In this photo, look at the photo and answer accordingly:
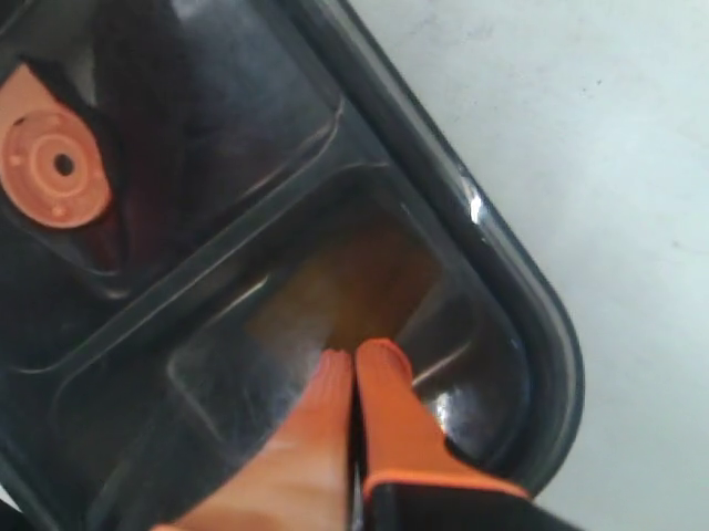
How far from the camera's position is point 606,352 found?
179 mm

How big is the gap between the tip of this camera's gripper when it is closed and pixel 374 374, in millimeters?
23

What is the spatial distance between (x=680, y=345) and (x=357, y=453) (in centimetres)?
12.7

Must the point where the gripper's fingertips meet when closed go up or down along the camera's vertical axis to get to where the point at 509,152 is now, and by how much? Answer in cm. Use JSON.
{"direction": "up", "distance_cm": 6.2}

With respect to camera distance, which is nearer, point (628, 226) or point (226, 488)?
point (226, 488)

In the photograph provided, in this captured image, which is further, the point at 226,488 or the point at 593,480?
the point at 593,480

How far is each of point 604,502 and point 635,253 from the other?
0.087m

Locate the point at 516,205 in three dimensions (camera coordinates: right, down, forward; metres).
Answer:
(0.053, -0.012, 0.176)

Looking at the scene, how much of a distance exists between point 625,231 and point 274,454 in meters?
0.138

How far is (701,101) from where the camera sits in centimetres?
16.1

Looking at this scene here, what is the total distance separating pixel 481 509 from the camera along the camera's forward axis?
0.201 feet

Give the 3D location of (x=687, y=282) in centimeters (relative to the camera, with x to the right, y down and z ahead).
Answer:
(10.3, 1.2, 17.0)

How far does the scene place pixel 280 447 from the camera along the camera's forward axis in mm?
79

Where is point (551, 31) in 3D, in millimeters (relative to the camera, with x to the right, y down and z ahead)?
(59, -63, 165)

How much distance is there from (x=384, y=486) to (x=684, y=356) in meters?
0.147

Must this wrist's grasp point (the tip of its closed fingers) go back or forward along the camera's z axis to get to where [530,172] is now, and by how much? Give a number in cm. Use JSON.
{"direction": "forward", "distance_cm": 5.4}

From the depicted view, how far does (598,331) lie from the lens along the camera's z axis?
0.178 metres

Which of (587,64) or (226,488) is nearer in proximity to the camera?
(226,488)

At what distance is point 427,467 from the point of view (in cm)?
7.2

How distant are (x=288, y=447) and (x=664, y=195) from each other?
0.470ft

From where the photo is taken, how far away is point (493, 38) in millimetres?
169

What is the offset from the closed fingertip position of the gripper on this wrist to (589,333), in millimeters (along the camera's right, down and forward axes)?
(76, -4, 59)

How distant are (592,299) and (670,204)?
1.46 inches

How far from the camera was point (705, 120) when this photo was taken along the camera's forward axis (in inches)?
6.35

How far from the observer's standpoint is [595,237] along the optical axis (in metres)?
0.173
